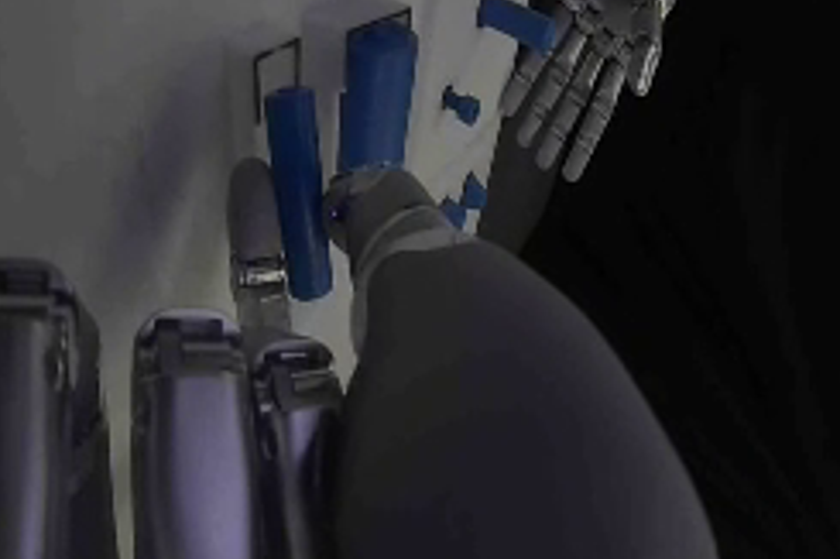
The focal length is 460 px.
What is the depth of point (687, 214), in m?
0.717
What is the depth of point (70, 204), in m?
0.107
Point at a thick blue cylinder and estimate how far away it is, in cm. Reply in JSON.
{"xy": [378, 73], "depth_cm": 15.2}
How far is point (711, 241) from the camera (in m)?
0.693
